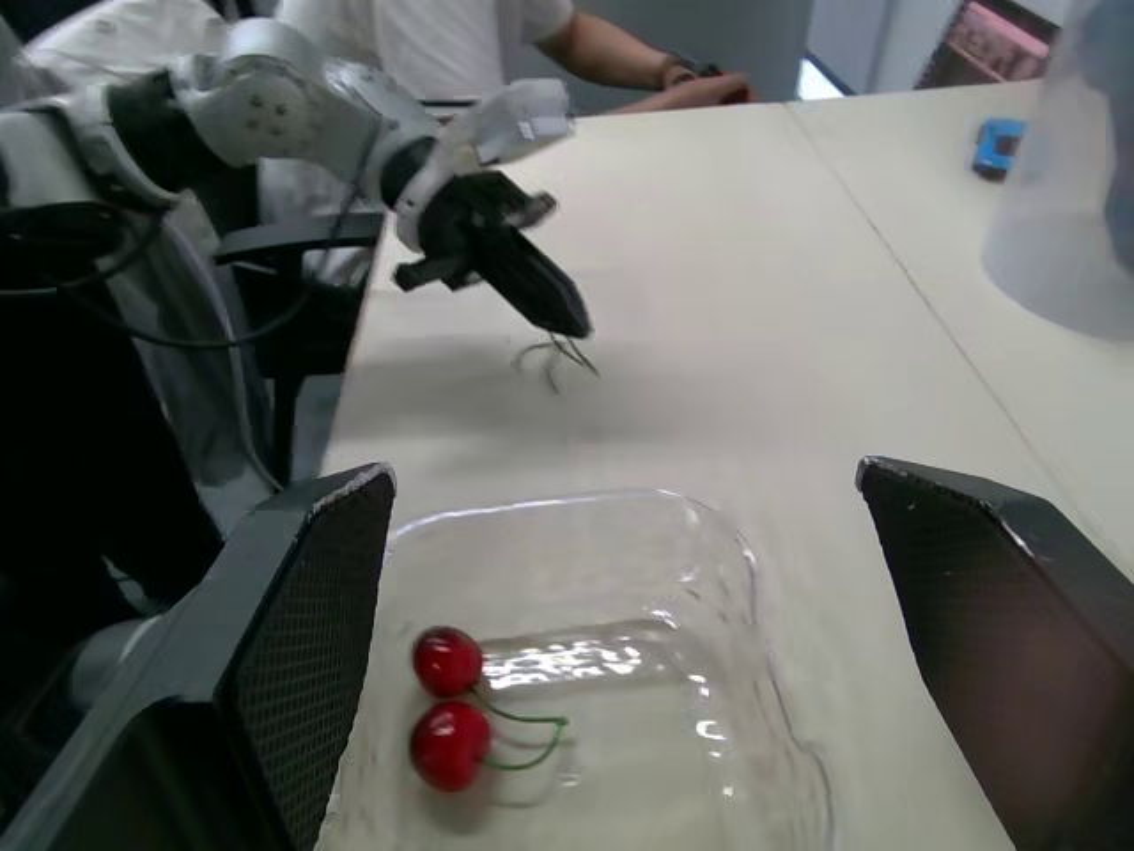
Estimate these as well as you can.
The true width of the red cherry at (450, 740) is 2.8 cm.
